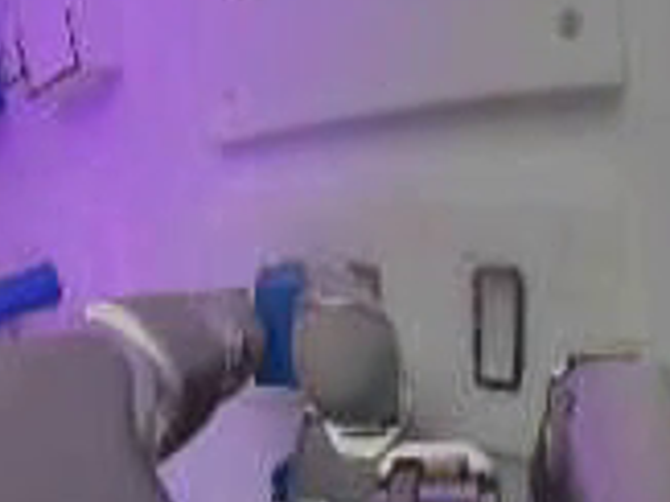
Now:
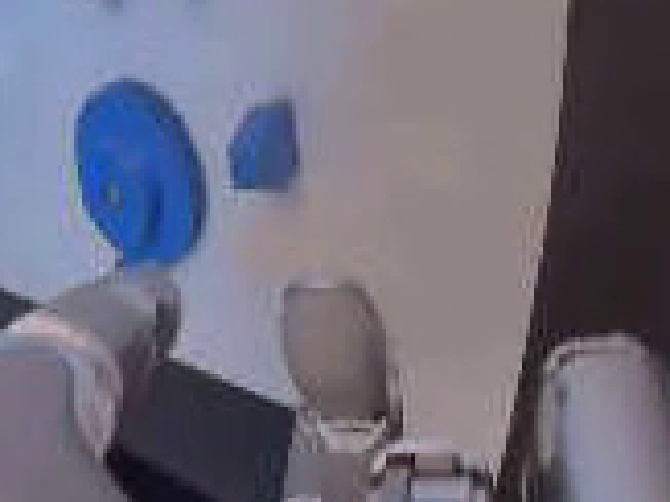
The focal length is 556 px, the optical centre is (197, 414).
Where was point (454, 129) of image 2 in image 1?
out of view
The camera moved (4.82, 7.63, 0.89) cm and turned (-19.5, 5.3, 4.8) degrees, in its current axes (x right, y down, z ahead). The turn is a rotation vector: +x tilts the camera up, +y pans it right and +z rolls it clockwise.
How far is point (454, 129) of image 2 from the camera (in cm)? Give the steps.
Match in image 1: out of view, so can't triangulate
Depth ≈ 13.8 cm
